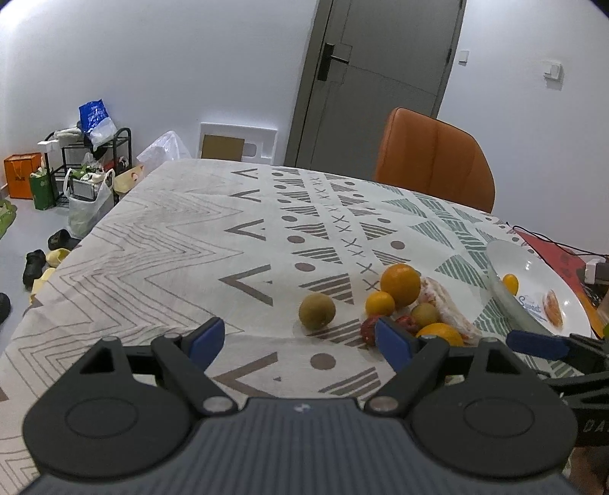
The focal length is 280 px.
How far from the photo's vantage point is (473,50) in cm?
109.2

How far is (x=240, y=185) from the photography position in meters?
0.389

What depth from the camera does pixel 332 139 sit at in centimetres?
160.7

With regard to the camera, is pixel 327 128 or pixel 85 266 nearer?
pixel 85 266

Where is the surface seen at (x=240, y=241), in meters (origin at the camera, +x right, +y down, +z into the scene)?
(-0.061, -0.013, 0.275)

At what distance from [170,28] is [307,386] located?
1807 millimetres

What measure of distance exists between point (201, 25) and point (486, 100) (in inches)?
62.55

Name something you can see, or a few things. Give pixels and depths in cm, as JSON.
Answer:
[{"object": "red fruits", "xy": [368, 330], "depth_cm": 20.4}]

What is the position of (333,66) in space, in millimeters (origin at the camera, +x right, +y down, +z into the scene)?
(179, -1064, 1345)

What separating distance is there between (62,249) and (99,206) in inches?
12.18

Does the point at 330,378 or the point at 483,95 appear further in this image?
the point at 483,95

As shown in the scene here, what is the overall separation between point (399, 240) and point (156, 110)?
166.5 cm

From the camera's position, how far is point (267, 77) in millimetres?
1360

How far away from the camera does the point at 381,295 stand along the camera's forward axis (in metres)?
0.225

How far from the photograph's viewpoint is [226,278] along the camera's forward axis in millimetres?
227

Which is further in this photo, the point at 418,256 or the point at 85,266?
the point at 418,256

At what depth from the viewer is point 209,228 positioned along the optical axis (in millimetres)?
287

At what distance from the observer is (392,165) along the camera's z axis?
67.0cm
